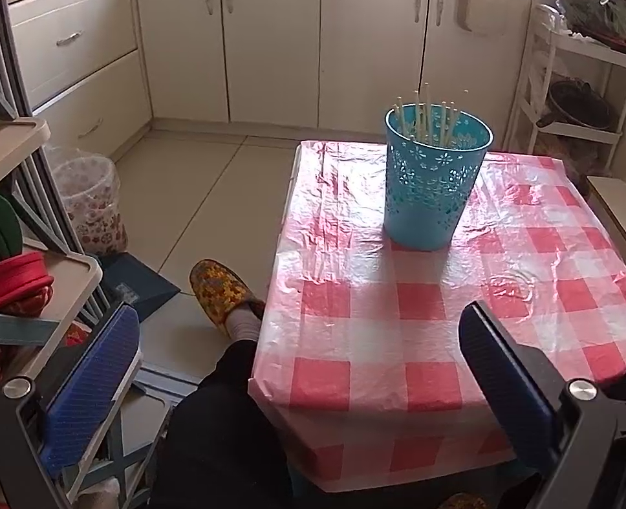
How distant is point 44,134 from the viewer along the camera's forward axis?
9.99 inches

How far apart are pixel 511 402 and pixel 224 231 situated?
115.5cm

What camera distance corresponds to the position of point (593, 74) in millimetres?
1071

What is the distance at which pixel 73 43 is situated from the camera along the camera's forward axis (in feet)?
3.202

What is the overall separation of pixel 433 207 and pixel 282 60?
1110 millimetres

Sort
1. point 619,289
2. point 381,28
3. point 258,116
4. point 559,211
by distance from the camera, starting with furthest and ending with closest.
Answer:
point 258,116
point 381,28
point 559,211
point 619,289

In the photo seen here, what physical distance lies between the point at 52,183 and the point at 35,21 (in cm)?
72.8

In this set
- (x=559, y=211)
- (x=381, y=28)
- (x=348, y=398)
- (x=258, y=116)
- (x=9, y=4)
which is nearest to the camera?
(x=348, y=398)

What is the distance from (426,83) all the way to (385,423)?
1.240 meters

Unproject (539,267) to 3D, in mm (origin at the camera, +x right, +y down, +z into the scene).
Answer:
(310, 28, 486)

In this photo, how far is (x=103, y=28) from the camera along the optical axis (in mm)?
1095

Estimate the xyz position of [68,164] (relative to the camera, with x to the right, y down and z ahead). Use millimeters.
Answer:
(-701, -235, 964)

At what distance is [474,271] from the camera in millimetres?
485

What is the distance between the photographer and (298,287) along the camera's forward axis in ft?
1.508

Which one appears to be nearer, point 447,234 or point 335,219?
point 447,234

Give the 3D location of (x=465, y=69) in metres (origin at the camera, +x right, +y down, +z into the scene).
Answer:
(0.546, -0.630, 1.217)

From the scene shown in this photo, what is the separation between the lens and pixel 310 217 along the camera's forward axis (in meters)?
0.552

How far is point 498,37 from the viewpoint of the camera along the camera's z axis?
110.7cm

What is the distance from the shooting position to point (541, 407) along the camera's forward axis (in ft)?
0.233

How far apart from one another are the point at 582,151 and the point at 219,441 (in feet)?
4.593

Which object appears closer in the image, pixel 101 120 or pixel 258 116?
pixel 101 120

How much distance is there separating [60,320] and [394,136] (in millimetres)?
400

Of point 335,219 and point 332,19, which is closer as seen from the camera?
point 335,219
